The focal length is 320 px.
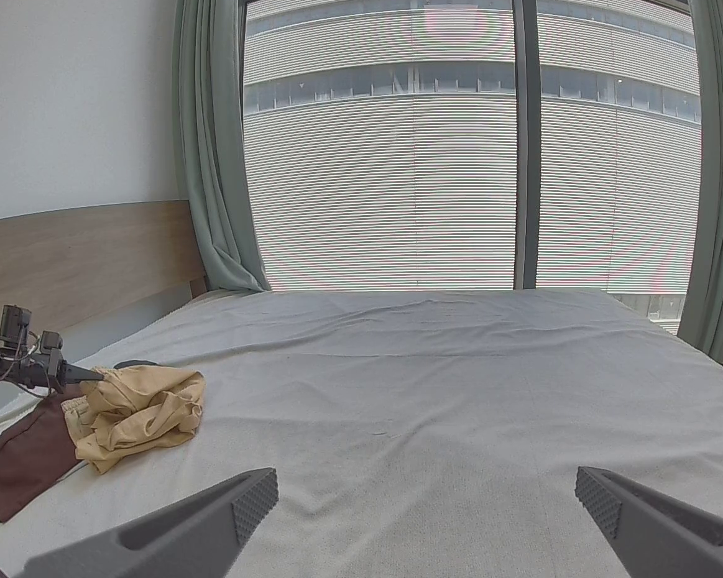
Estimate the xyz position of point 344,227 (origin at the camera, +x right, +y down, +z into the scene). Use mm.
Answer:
(-87, -293, 1556)

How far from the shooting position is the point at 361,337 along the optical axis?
0.94 meters

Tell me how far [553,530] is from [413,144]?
4.897ft

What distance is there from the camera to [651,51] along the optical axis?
94.0cm

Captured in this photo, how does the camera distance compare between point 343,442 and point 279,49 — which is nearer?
point 343,442

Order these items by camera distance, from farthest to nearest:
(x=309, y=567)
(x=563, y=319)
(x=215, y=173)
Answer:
(x=215, y=173), (x=563, y=319), (x=309, y=567)

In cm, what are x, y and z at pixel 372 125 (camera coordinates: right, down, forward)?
(3.2, -75.7, 142.5)

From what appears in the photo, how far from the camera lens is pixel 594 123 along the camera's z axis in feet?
3.65

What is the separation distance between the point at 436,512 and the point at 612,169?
1.55 metres

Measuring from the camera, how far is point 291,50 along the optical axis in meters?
1.40

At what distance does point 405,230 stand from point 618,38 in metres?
1.43

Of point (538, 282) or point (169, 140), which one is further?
point (169, 140)

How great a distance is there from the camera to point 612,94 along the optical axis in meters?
1.06

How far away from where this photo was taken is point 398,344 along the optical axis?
865mm

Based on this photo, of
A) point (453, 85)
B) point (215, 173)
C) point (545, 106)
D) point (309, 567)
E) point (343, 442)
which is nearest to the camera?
point (309, 567)

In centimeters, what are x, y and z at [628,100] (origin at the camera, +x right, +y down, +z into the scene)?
(117.2, -90.4, 103.8)

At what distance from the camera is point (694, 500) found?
0.726 ft

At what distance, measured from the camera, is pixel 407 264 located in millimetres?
1549

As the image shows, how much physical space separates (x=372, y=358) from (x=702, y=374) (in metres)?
0.83

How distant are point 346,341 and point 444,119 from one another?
3.665ft

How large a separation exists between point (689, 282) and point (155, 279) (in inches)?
98.73

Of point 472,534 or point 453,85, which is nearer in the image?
point 472,534

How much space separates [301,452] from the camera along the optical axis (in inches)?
19.32
